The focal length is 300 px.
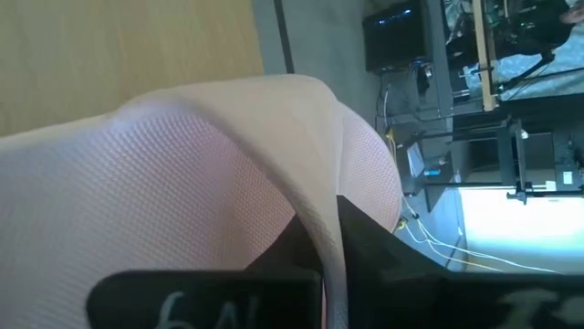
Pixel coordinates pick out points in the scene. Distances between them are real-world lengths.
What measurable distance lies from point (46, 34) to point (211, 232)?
0.181m

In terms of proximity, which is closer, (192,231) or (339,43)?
(192,231)

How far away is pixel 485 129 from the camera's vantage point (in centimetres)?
230.7

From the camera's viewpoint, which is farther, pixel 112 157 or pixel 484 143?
pixel 484 143

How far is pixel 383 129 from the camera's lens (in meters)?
2.373

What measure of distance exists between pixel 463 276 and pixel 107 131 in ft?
0.403

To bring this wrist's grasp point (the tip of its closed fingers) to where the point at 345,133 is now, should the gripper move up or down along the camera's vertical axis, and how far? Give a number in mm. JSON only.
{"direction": "up", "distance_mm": 36}

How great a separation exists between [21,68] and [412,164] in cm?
259.8

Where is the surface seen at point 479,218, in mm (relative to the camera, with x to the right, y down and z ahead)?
(2180, 618, 3408)

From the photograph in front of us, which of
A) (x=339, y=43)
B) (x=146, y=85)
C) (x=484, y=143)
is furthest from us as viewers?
(x=484, y=143)

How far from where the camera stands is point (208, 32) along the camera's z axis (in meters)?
0.286

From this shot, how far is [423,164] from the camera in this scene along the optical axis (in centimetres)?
262.4

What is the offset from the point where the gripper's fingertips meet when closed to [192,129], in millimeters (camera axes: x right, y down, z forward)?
(-52, -33, 12)

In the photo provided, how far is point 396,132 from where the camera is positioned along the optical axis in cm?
248.4

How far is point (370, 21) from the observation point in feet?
7.349

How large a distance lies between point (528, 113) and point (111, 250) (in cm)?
279.7

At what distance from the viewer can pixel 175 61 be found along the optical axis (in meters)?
0.261

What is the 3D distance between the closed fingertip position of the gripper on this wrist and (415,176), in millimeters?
2631

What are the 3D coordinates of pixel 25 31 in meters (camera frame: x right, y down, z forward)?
(-0.170, -0.085, 0.187)

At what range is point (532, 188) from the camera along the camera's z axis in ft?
6.732

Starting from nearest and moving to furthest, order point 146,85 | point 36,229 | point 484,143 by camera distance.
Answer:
point 36,229, point 146,85, point 484,143

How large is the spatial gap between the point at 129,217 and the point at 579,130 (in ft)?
8.864

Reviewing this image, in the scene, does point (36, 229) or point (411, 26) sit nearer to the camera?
point (36, 229)

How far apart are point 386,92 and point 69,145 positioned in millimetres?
2546

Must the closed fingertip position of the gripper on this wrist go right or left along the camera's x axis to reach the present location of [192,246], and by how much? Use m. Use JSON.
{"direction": "left", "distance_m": 0.056}

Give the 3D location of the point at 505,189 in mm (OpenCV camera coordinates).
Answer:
(1629, 183, 2239)

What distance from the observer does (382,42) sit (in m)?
2.190
